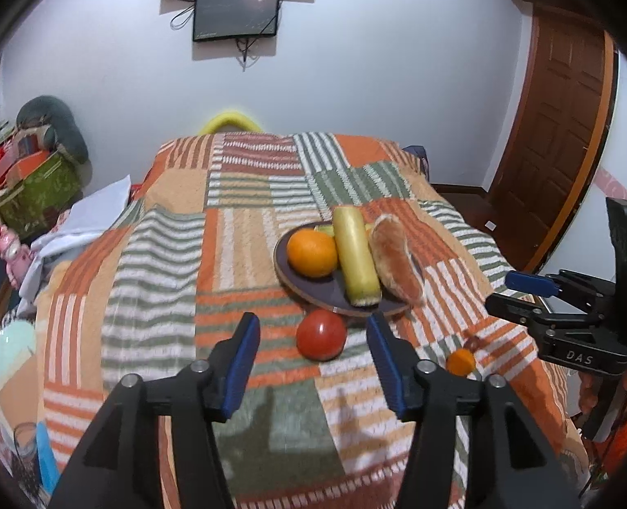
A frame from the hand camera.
How much farther from the camera is the surface at [516, 282] than the surface at [390, 340] (cm)? Answer in a sentence. Along the optical axis, the surface at [516, 282] is offset behind the surface at [390, 340] by 8.8 cm.
How much farther from the camera is the surface at [145, 116] than the surface at [210, 293] (cm)? Answer in a sentence. Along the optical axis, the surface at [145, 116] is offset behind the surface at [210, 293] by 67.0 cm.
How much farther from the camera is the surface at [203, 165] than the surface at [279, 468] (cm)? Answer in a sentence. Along the optical axis, the surface at [203, 165] is offset behind the surface at [279, 468] by 30.7 cm.
